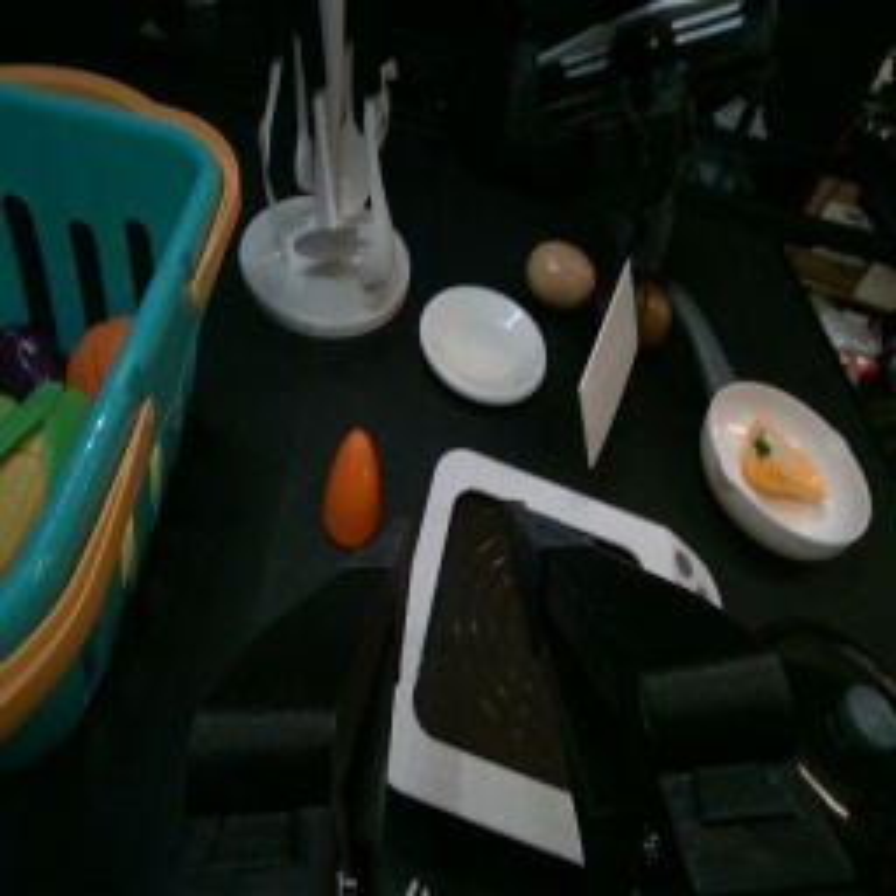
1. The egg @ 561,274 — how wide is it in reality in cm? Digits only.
5.4
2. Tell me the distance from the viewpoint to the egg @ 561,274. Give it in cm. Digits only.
43.9
